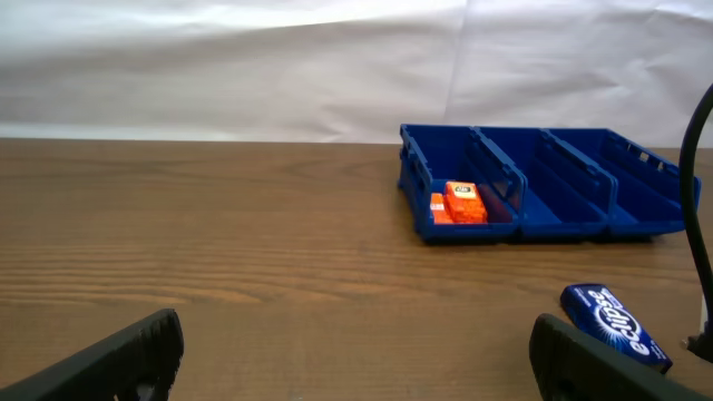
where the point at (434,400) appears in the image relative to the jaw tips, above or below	below
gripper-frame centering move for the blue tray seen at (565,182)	24 cm to the right, 10 cm down
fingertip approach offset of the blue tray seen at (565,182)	34 cm
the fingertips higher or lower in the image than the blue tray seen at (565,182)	lower
